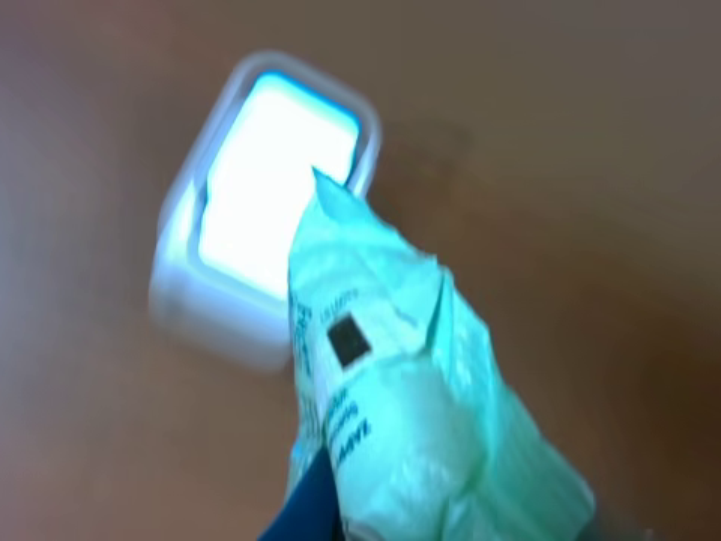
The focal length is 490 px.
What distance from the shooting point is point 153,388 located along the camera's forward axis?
0.301 m

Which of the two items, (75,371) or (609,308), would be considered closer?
(75,371)

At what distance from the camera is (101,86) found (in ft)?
1.185

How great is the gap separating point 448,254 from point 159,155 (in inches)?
9.04

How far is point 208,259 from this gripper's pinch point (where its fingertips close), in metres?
0.203

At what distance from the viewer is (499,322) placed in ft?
1.288

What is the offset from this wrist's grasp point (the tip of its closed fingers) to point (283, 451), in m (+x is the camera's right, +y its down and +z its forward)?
(-0.055, 0.079, 0.214)

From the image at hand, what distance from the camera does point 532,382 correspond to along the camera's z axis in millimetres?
383

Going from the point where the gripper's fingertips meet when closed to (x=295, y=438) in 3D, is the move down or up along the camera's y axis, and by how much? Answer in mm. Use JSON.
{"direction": "down", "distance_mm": 72}

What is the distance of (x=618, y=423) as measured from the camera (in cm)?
39.4

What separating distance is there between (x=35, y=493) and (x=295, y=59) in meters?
0.338

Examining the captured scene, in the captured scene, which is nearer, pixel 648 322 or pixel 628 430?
pixel 628 430

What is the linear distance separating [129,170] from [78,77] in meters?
0.081

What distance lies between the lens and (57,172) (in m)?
0.329

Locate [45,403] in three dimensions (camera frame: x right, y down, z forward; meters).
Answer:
(-0.174, 0.074, 0.282)

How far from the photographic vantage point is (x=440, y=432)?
0.213 feet

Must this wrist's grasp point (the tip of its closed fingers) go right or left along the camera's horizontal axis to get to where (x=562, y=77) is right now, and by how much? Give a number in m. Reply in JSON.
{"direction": "right", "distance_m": 0.139}

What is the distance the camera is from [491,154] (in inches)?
15.46

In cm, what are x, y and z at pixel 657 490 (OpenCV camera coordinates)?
(24.5, 18.2, 38.2)

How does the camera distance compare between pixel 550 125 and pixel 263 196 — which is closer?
pixel 263 196

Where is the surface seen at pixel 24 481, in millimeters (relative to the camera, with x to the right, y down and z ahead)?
(-175, 110, 266)

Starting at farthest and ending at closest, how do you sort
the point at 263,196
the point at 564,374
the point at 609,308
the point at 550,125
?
the point at 609,308
the point at 564,374
the point at 550,125
the point at 263,196

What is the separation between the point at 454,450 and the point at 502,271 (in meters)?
0.365

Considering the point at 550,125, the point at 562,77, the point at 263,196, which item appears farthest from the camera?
the point at 550,125

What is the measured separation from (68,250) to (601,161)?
38.1cm

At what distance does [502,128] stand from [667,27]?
0.126m

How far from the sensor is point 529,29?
1.084 ft
